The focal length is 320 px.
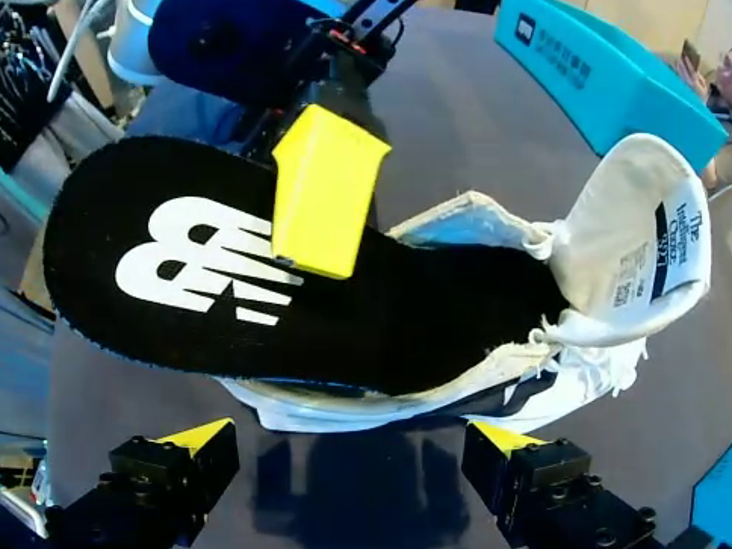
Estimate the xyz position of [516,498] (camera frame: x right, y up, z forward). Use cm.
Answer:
(4.5, -6.2, 6.7)

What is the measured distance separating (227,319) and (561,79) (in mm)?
510

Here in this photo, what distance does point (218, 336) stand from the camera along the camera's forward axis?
0.064 metres

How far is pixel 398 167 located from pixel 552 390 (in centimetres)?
22.3

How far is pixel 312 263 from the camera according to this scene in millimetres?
75

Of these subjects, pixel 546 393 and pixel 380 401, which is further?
pixel 546 393

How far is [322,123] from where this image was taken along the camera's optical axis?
75 millimetres

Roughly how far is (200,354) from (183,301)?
0.012 metres

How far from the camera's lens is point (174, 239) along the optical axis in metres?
0.062

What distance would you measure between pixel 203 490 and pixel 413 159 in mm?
293

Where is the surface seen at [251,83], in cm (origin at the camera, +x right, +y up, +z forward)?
(-4.9, 8.8, 11.9)

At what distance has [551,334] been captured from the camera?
10.7 centimetres

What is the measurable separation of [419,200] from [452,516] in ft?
0.789

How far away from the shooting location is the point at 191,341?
0.059 metres

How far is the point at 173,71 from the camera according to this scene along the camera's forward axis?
111 mm

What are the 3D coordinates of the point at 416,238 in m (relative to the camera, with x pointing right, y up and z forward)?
(0.022, 0.016, 0.135)

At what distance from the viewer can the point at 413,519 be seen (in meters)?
0.153

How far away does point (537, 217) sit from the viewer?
259 mm

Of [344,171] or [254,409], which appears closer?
[344,171]

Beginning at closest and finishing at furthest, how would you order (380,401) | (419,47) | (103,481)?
(103,481) → (380,401) → (419,47)

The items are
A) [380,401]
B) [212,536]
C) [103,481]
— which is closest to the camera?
[103,481]

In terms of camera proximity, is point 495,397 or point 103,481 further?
point 495,397

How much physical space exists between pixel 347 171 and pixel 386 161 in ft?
0.730
